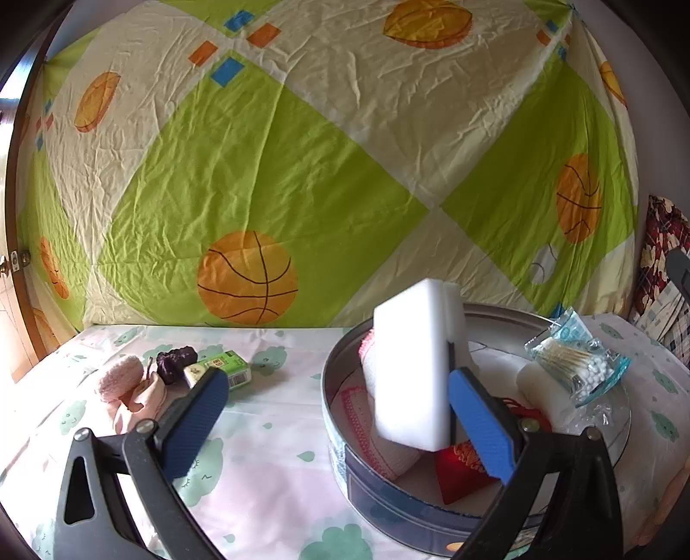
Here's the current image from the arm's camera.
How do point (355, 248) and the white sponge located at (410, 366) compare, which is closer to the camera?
Going with the white sponge located at (410, 366).
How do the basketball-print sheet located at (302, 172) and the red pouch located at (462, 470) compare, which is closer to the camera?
Going with the red pouch.
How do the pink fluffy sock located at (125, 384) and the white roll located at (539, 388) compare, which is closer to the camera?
Going with the white roll.
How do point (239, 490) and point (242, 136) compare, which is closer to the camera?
Going with point (239, 490).
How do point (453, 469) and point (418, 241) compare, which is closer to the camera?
Going with point (453, 469).
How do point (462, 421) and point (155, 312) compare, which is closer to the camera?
Going with point (462, 421).
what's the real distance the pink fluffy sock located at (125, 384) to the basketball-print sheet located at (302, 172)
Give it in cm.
Best guess: 31.4 centimeters.
